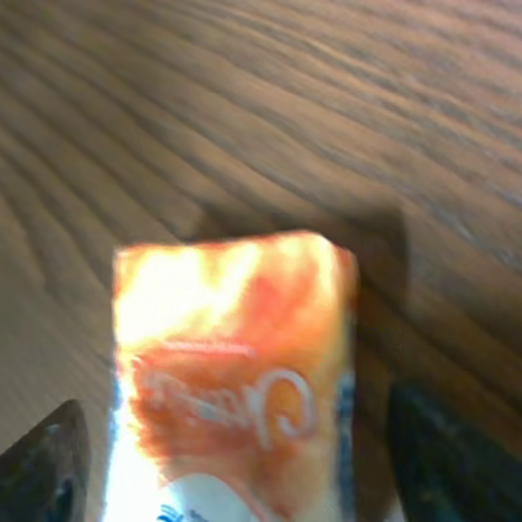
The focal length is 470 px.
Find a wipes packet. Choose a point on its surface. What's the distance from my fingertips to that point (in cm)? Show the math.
Where the fingertips would meet: at (221, 432), depth: about 9.5 cm
Wipes packet: at (231, 454), depth: about 8.9 cm
Ahead = object depth - fingertip depth = 8.9 - 9.5 = -0.6 cm
Right of the fingertips: about 0.2 cm
Down from the fingertips: about 0.2 cm
Straight-line distance = sqrt(ahead^2 + right^2 + down^2) = sqrt((-0.6)^2 + 0.2^2 + 0.2^2) = 0.7 cm
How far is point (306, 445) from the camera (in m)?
0.086
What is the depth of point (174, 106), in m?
0.150
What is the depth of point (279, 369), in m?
0.089
